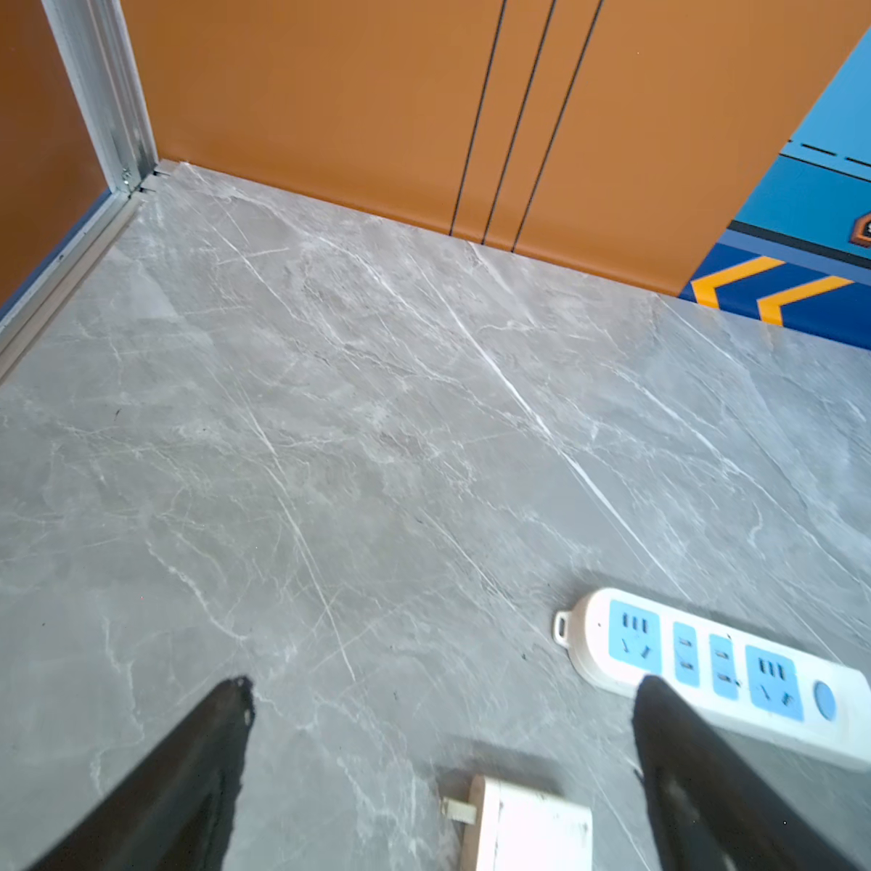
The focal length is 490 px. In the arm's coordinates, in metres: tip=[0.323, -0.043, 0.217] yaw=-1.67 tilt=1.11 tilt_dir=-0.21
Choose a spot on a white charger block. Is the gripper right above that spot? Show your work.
White charger block: pixel (528, 832)
Spot straight below the gripper: (357, 769)
Error right in the image ≈ 0.081 m
Error up in the image ≈ -0.024 m
Image right, in the arm's axes = (cos(yaw), sin(yaw)) = (cos(-1.67), sin(-1.67)) = (-0.099, -0.995)
Image up, in the arm's axes = (-sin(yaw), cos(yaw)) = (0.995, -0.099)
Move = error right × image right + error up × image up = 0.081 × (-0.099, -0.995) + (-0.024) × (0.995, -0.099) = (-0.032, -0.078) m
Goal = tip + move = (0.323, -0.043) + (-0.032, -0.078) = (0.291, -0.121) m
Length of the move = √((-0.032)² + (-0.078)²) = 0.084 m
Lined up (within 0.02 m)? 0.084 ≥ 0.02, so no
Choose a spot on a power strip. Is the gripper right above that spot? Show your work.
Power strip: pixel (766, 691)
Spot straight below the gripper: (357, 769)
Error right in the image ≈ 0.235 m
Error up in the image ≈ 0.038 m
Image right, in the arm's axes = (cos(yaw), sin(yaw)) = (cos(-1.67), sin(-1.67)) = (-0.099, -0.995)
Image up, in the arm's axes = (-sin(yaw), cos(yaw)) = (0.995, -0.099)
Move = error right × image right + error up × image up = 0.235 × (-0.099, -0.995) + 0.038 × (0.995, -0.099) = (0.015, -0.238) m
Goal = tip + move = (0.323, -0.043) + (0.015, -0.238) = (0.338, -0.281) m
Length of the move = √(0.015² + (-0.238)²) = 0.238 m
Lined up (within 0.02 m)? 0.238 ≥ 0.02, so no
